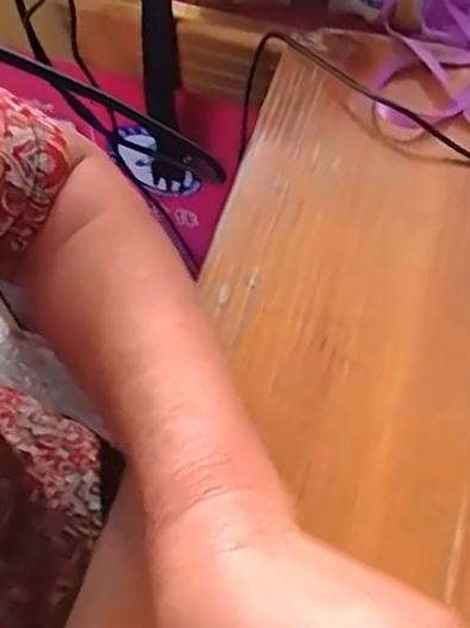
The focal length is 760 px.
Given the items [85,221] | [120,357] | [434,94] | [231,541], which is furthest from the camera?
[434,94]

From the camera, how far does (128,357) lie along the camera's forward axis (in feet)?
0.914

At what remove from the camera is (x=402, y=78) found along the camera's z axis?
1.438ft

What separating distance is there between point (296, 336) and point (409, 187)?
0.115 m

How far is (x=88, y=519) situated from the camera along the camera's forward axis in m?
0.466

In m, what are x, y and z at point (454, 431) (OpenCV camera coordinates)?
(0.097, 0.051, 0.330)

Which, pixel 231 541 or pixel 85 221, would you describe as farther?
pixel 85 221

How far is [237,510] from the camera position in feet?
0.759

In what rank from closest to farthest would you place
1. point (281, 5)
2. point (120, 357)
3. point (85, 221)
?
point (120, 357), point (85, 221), point (281, 5)

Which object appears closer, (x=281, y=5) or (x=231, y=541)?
(x=231, y=541)

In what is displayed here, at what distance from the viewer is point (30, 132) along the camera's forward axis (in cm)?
32.2

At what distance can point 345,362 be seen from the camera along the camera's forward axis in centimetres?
34.8

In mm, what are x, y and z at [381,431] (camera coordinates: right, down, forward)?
(64, 51, 331)

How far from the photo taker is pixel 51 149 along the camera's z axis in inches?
12.91

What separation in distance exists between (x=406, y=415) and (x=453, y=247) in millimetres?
100

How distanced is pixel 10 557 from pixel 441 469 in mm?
214

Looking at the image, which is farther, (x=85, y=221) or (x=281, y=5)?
(x=281, y=5)

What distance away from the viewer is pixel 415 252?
382 millimetres

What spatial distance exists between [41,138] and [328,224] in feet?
0.500

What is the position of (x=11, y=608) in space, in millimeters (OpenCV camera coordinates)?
(-107, 141, 380)

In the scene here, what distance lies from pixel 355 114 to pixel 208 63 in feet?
0.467

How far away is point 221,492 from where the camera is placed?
0.237 m

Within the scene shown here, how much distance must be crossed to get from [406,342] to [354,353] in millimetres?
26
